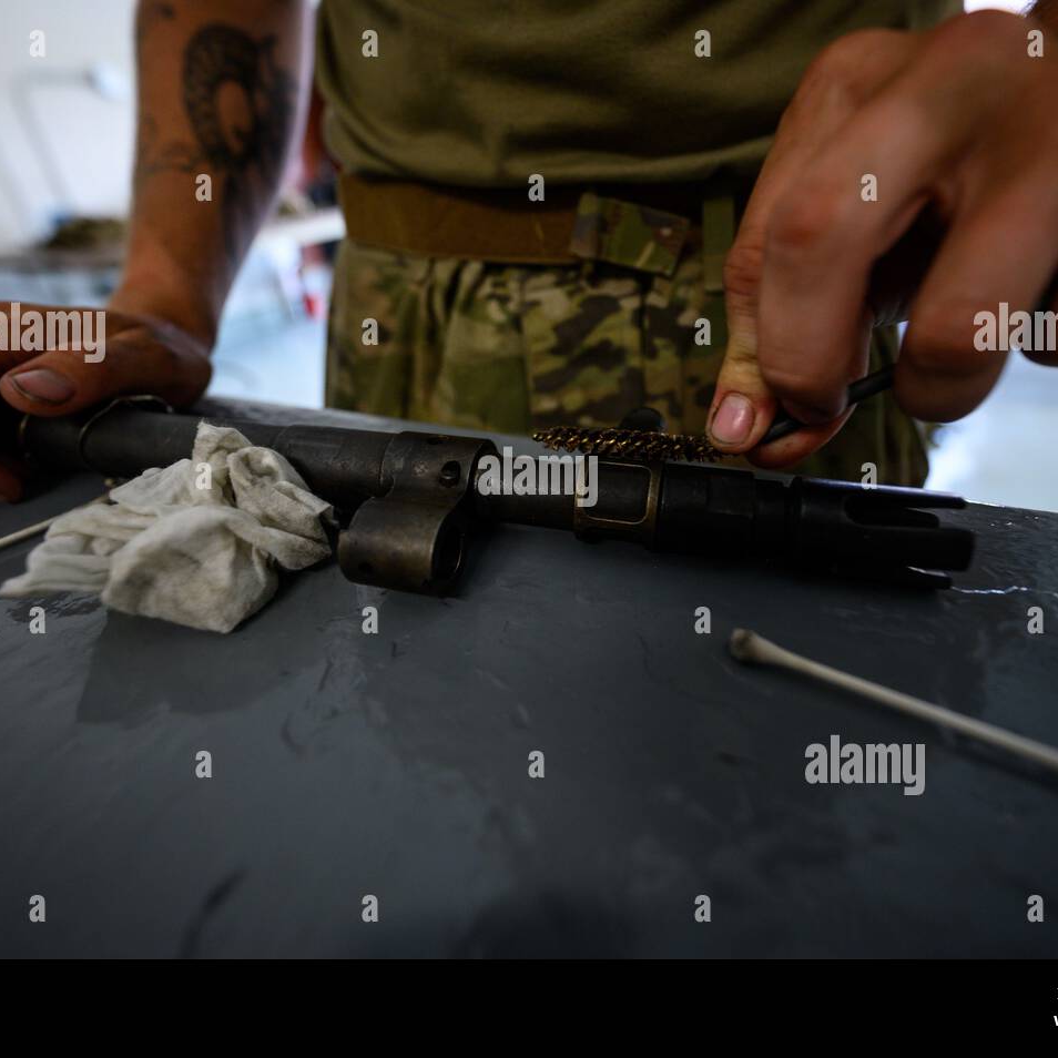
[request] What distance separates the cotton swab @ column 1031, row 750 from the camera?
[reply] About 0.193 meters from the camera.
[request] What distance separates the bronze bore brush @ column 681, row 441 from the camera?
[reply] About 0.277 meters from the camera.
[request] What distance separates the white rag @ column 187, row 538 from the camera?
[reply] About 0.237 meters from the camera.
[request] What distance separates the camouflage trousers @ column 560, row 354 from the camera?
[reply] About 0.396 meters from the camera.
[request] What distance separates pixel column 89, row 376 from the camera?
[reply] About 0.320 meters from the camera.
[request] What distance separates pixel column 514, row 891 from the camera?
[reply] About 0.178 meters from the camera.
